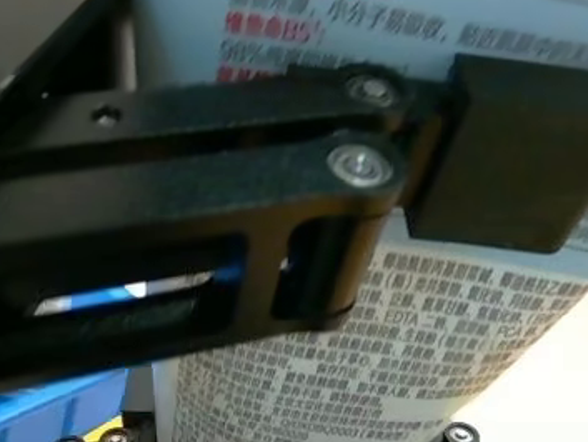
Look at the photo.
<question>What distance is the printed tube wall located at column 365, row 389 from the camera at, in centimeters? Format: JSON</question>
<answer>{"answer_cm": 10.2}</answer>
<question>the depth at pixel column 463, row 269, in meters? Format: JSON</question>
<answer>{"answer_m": 0.086}</answer>
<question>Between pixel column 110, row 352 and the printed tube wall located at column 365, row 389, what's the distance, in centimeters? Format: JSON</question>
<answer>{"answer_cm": 5.3}</answer>
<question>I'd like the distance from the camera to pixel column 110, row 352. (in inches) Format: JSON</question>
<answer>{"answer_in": 2.3}</answer>
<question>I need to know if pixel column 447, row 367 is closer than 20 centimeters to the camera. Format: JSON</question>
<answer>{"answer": true}</answer>
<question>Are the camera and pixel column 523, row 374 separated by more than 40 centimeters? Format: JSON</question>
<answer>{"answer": true}</answer>
